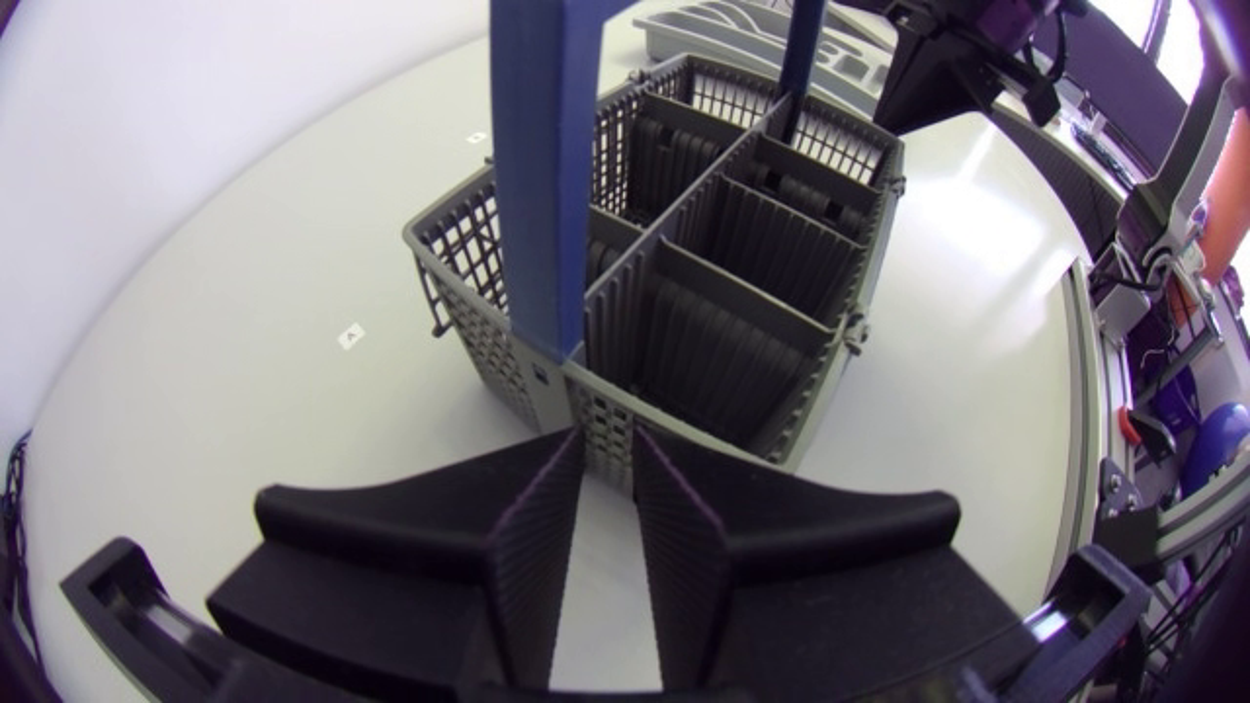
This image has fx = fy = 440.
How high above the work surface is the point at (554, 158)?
17.7 cm
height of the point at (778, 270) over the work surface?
8.5 cm
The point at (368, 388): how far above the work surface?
0.0 cm
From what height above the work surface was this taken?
22.1 cm
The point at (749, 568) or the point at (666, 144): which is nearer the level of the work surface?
the point at (666, 144)
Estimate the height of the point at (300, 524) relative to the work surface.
17.5 cm
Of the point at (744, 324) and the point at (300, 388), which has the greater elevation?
the point at (744, 324)
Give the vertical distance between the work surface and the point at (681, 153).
8.1 cm
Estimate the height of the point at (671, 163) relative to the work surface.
7.4 cm
